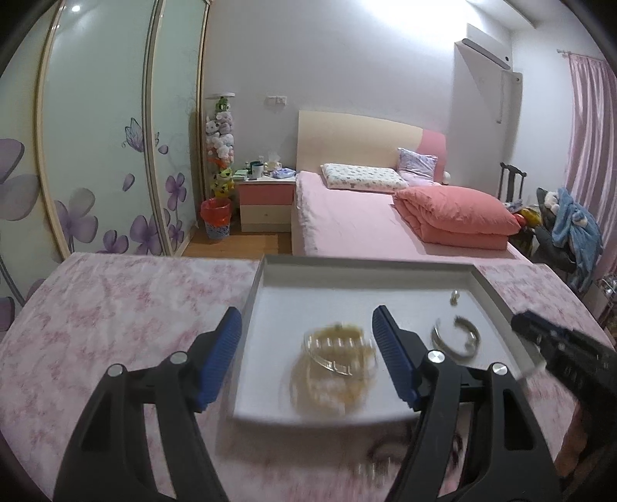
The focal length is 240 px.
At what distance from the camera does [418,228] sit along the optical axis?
118.5 centimetres

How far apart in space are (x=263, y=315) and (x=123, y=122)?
49.60 inches

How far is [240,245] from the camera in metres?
1.813

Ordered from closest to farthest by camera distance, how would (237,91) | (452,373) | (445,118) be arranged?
(452,373), (237,91), (445,118)

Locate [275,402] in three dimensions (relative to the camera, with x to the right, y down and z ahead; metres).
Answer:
(-0.028, 0.127, 0.170)

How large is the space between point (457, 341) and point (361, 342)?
0.143 metres

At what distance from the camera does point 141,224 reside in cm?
112.4

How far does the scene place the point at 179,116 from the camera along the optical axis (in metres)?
1.358

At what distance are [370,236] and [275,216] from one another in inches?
39.17

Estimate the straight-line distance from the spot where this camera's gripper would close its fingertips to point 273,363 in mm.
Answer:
108

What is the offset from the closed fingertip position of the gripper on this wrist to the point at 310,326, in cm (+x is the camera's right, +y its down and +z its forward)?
(0.3, 4.6, 12.0)

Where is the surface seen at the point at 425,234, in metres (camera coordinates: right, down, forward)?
(0.602, -0.089, 1.111)

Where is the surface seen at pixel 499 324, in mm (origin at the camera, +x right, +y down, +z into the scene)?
(265, 100, 237)

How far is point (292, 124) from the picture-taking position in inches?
73.71

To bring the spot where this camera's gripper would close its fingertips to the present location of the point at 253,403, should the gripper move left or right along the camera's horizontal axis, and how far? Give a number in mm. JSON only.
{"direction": "left", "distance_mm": 45}

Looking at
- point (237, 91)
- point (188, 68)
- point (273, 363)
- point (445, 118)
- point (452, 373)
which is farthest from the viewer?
point (445, 118)

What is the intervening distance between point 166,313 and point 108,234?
0.974 metres

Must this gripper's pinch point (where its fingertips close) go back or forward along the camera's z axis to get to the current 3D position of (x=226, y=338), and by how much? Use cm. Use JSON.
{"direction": "back", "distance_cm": 3.9}

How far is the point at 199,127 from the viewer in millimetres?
1712

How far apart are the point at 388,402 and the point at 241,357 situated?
0.136 meters

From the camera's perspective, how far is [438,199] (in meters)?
1.073

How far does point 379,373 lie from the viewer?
199 mm

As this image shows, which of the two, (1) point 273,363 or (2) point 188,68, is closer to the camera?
(1) point 273,363

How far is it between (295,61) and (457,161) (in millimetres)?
1940

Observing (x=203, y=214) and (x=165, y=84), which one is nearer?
(x=165, y=84)

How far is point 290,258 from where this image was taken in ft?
1.009

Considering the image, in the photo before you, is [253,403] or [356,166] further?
[356,166]
